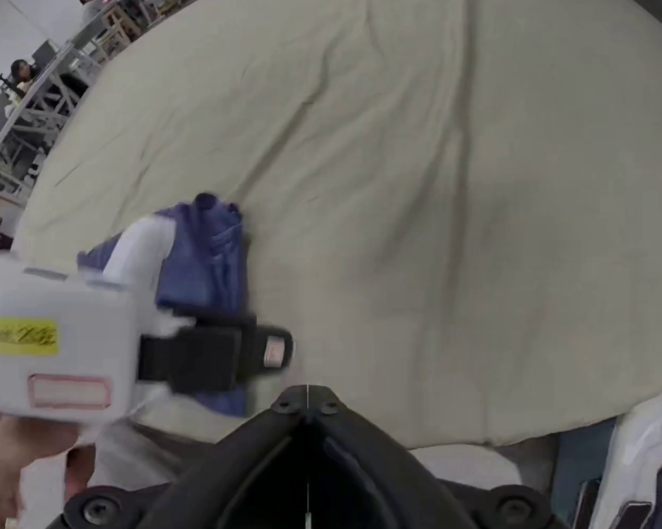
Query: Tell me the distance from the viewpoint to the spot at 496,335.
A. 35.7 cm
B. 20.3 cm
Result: B
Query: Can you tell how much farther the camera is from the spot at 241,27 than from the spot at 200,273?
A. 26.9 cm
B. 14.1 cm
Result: A
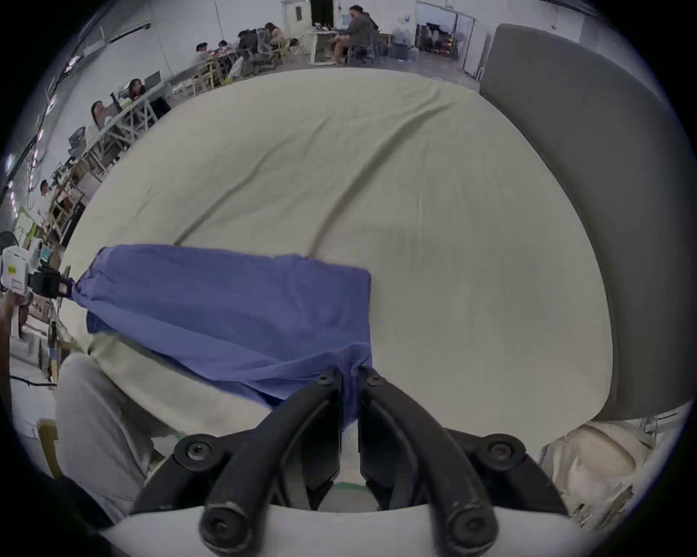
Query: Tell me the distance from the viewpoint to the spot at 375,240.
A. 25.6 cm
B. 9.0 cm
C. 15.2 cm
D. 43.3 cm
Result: A
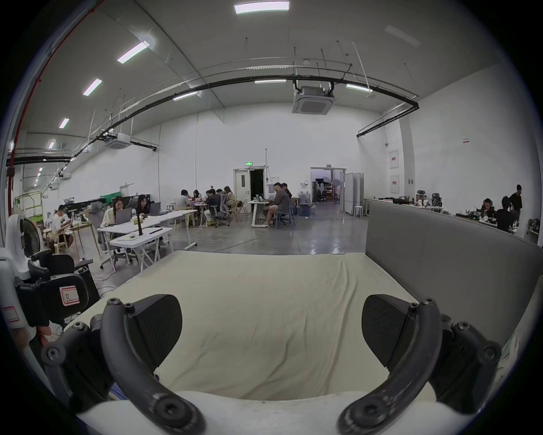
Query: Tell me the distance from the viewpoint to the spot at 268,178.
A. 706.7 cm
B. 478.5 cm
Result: A
